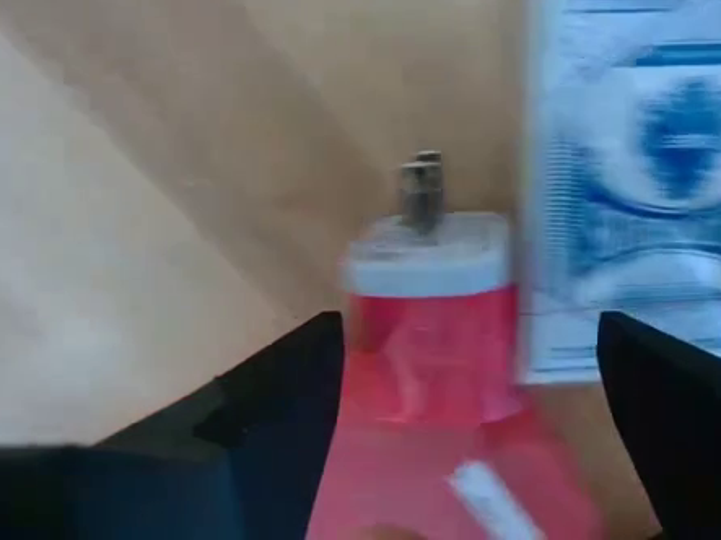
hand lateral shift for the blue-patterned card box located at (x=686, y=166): Right: 45 mm
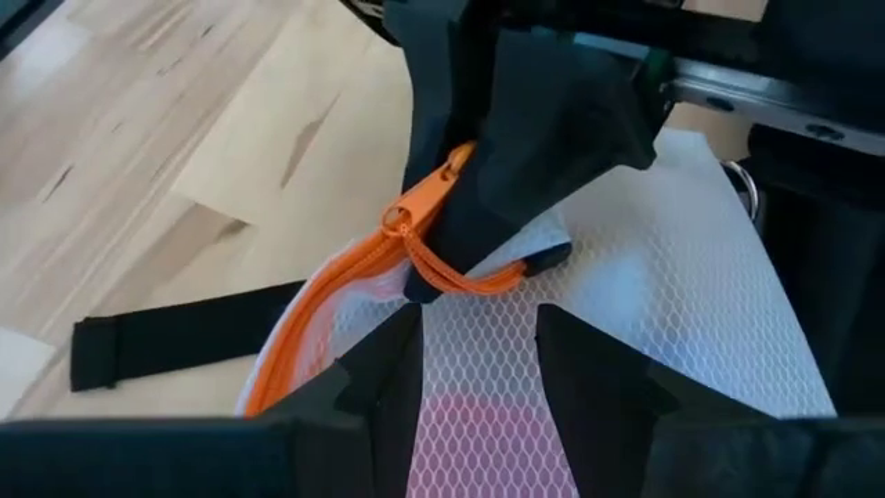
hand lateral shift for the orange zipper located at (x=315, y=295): Left: 44 mm
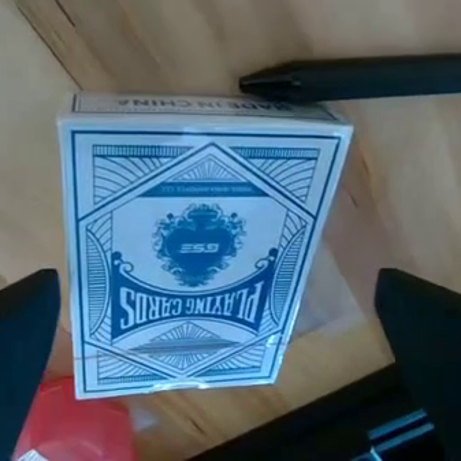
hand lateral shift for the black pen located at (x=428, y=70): Right: 50 mm
